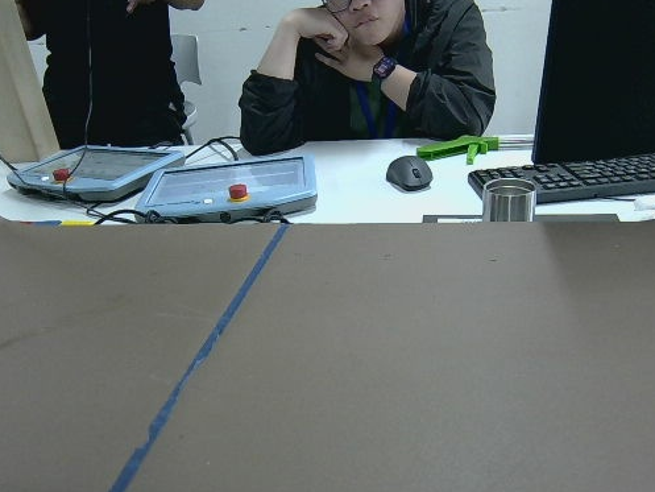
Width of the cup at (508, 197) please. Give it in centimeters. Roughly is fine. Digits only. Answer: 6
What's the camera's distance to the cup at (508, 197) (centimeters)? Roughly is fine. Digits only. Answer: 66
